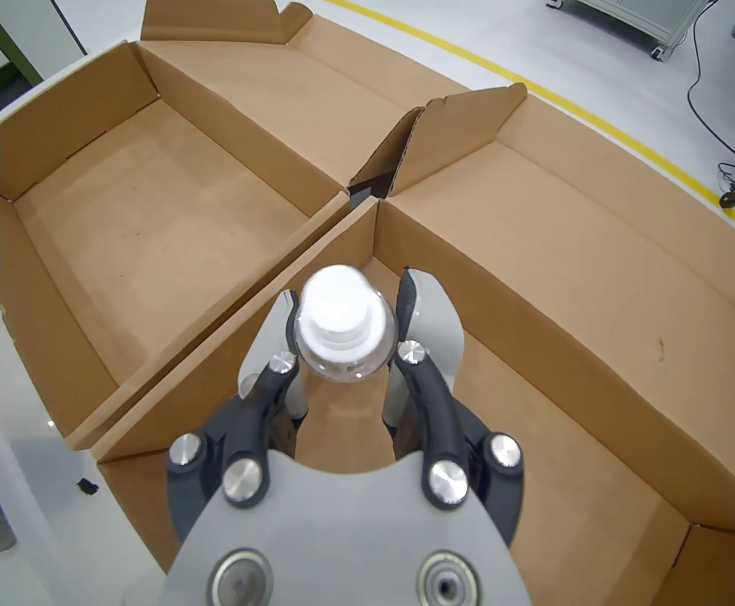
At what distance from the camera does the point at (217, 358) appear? roughly 15.4 centimetres
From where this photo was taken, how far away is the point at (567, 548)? roughly 15.9 centimetres
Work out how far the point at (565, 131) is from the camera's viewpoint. roughly 26.8 centimetres
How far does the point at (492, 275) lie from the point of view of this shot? roughly 15.6 centimetres
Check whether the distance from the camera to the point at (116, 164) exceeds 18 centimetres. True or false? true
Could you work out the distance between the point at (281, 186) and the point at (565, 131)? roughly 30.0 centimetres
